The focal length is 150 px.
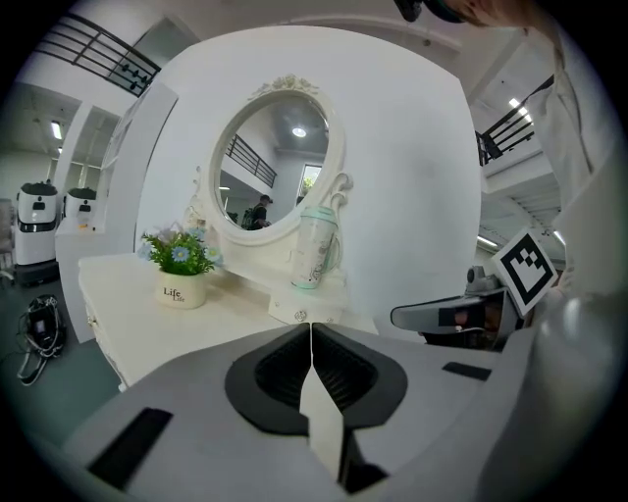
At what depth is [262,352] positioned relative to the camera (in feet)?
0.20

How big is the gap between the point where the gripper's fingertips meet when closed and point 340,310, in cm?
22.4

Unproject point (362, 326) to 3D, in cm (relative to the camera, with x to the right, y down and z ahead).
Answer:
(14.6, 21.3, 38.3)

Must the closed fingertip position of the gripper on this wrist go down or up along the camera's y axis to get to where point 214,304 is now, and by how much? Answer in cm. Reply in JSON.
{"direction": "down", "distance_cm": 7.9}

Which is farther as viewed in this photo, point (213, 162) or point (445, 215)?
point (213, 162)

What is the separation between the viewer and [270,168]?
479 mm

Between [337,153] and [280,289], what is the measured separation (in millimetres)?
406

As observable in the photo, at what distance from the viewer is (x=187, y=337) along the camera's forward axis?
0.631 feet

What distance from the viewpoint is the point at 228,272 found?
483 mm

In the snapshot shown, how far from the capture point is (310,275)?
331 millimetres

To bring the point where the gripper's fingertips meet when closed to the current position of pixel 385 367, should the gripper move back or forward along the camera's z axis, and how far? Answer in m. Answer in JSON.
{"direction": "back", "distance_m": 0.063}

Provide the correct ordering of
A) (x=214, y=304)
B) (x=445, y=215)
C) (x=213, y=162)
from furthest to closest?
(x=213, y=162)
(x=445, y=215)
(x=214, y=304)

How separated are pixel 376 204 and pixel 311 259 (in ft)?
0.91

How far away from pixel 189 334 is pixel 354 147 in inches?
25.66

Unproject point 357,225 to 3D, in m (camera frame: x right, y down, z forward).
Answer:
(0.143, -0.082, 0.440)

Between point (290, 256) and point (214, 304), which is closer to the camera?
point (214, 304)

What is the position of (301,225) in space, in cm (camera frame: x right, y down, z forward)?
(-2.1, -6.0, 33.2)

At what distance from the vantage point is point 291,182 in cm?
46.0

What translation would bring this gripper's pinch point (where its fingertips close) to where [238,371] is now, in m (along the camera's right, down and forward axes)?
(-0.036, -0.007, -0.065)

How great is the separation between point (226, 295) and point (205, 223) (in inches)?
10.75

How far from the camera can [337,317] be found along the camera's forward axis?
0.31 meters

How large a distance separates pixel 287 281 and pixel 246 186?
39.2 cm

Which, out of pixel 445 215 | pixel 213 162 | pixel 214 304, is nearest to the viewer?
pixel 214 304

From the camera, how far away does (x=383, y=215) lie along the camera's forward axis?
42.3 centimetres

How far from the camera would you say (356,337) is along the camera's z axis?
0.08m

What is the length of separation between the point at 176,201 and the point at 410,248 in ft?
3.38

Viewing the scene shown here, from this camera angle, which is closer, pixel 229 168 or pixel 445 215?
pixel 445 215
